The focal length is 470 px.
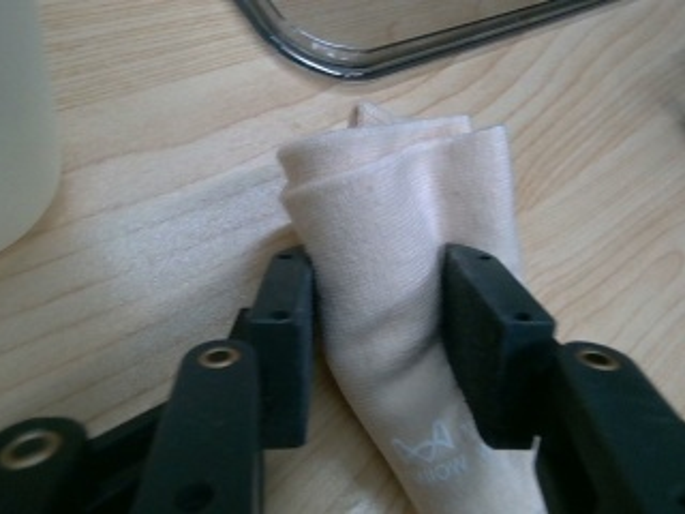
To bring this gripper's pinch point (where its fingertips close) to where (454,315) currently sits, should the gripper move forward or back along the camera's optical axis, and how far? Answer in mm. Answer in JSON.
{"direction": "back", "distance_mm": 23}

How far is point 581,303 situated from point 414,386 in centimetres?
8.8

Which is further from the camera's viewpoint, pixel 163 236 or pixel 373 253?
pixel 163 236

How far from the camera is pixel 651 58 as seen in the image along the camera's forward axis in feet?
0.780

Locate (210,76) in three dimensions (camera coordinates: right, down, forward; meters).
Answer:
(-0.038, -0.053, 0.134)

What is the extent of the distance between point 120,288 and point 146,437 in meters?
0.047

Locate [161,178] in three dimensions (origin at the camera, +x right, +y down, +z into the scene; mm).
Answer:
(-46, -20, 116)

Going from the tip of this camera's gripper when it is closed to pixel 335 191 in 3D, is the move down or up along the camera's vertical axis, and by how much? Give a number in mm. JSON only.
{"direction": "up", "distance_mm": 20}

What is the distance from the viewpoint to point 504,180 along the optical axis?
100 millimetres

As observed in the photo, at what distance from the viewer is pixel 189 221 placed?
0.114 meters

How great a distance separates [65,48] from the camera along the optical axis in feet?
0.397

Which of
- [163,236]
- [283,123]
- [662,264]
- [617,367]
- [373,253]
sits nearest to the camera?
[617,367]

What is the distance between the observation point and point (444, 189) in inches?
3.85

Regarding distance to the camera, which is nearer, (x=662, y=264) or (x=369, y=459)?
(x=369, y=459)

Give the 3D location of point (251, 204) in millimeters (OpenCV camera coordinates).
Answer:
(-24, -14, 122)

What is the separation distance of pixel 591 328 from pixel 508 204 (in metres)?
0.071

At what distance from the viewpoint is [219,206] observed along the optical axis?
11.9cm

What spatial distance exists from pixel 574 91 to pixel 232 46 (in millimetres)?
145

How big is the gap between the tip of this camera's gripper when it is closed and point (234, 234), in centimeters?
3.7

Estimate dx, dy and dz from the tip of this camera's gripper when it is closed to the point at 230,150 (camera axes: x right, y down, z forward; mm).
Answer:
(-38, -37, 13)

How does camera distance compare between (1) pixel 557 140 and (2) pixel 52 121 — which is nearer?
(2) pixel 52 121

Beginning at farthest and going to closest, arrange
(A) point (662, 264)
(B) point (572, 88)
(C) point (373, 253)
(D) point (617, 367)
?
(B) point (572, 88) → (A) point (662, 264) → (C) point (373, 253) → (D) point (617, 367)

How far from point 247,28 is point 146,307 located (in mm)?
96

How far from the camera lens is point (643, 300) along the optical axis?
161 mm

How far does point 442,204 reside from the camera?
9.8 cm

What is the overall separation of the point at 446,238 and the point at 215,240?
0.056 m

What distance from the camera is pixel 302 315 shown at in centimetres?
7.5
